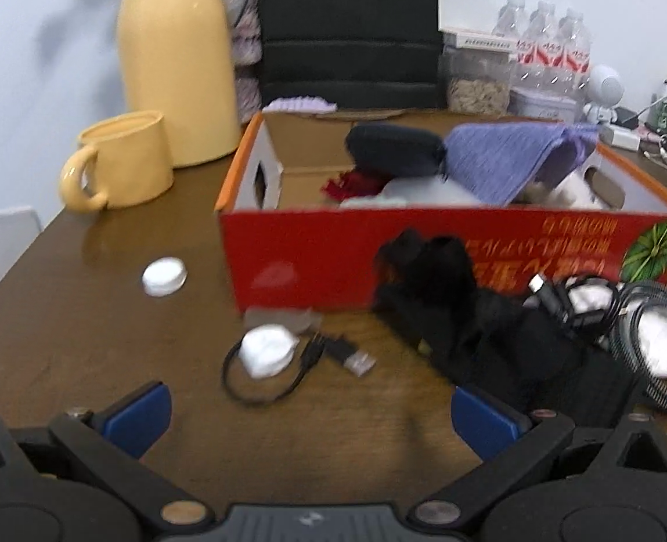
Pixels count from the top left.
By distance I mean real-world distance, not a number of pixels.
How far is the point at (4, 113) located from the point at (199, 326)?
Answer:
around 812 mm
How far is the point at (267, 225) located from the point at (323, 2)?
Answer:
around 473 mm
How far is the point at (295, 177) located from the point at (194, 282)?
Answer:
around 182 mm
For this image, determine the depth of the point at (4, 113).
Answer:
around 660 mm
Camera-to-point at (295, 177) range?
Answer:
around 430 mm
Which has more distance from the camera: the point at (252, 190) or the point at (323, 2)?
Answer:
the point at (323, 2)
